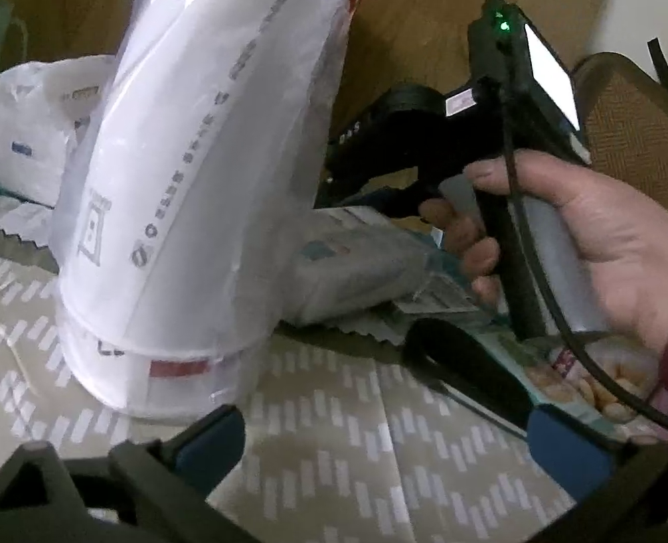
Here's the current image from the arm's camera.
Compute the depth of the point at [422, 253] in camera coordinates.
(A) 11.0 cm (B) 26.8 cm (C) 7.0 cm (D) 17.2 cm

B

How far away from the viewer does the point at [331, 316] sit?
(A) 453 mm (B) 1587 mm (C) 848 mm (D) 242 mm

D

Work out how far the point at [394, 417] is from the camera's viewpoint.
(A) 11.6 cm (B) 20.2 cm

B

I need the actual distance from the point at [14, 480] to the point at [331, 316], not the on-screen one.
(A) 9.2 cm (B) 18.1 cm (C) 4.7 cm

B

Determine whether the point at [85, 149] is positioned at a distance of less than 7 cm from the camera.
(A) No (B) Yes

A

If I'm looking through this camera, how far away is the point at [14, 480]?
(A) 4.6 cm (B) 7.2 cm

B

